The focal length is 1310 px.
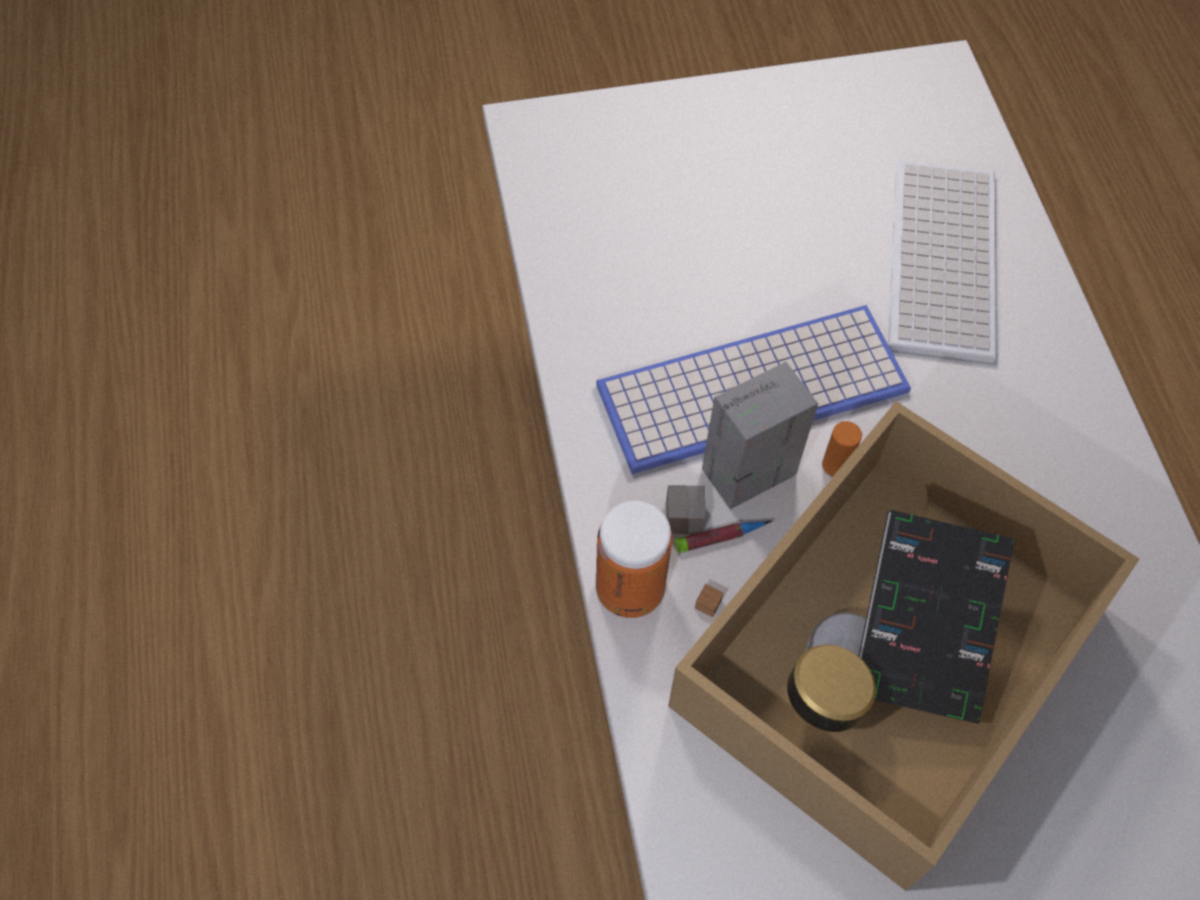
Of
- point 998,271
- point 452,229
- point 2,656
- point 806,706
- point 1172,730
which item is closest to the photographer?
point 806,706

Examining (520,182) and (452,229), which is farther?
(452,229)

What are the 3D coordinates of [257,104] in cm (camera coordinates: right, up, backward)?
(-70.8, 71.4, -271.8)

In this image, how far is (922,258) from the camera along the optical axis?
1677mm

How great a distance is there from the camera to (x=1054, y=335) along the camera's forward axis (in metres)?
1.64

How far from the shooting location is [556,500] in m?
2.28

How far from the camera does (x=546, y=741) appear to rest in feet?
6.80

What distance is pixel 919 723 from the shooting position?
4.567 feet

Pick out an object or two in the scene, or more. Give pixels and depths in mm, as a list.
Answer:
- cylinder [841, 446]: 1476 mm
- jar [632, 559]: 1324 mm

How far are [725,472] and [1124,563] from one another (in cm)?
42.7

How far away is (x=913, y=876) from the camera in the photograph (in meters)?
1.26

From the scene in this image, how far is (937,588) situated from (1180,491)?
3.766 ft

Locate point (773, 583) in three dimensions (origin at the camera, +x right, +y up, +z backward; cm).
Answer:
(18.8, -14.5, -142.7)

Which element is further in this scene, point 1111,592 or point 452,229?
point 452,229

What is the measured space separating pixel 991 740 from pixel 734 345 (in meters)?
0.55

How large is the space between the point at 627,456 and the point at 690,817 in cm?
41.8

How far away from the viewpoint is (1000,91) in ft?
9.09

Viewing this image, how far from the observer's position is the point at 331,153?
8.717ft
